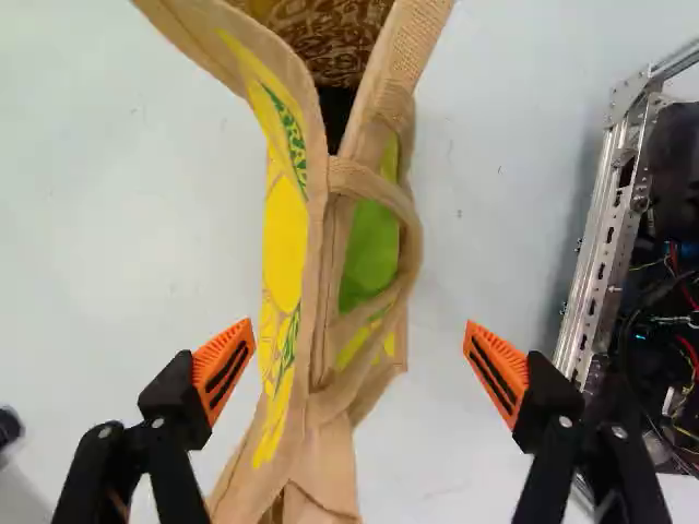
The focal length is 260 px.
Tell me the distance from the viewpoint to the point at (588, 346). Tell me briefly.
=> It's roughly 0.355 meters from the lens.
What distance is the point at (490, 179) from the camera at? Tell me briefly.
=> I'd estimate 0.423 meters.
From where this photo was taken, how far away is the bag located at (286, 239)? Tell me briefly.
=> 0.311 meters.
